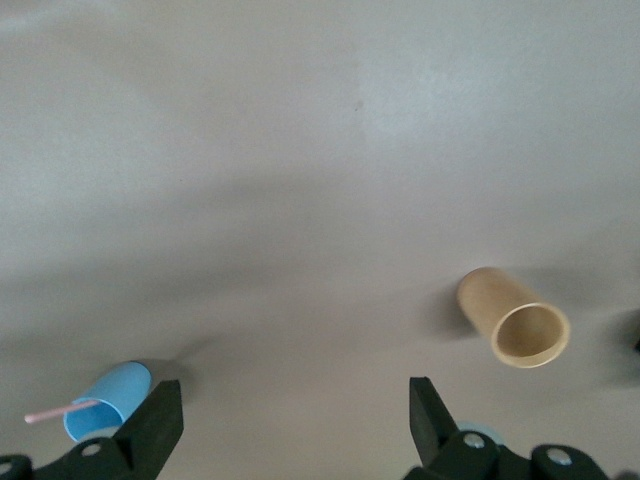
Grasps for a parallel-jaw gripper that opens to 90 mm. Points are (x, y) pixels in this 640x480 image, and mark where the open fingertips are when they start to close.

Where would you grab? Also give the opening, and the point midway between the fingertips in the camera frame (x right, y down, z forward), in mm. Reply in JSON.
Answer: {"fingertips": [[93, 379], [94, 407]], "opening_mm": 42, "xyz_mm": [-291, 194, 489]}

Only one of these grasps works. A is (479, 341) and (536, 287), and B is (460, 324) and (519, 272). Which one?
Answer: A

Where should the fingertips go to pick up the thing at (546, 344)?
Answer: [[488, 349], [548, 298]]

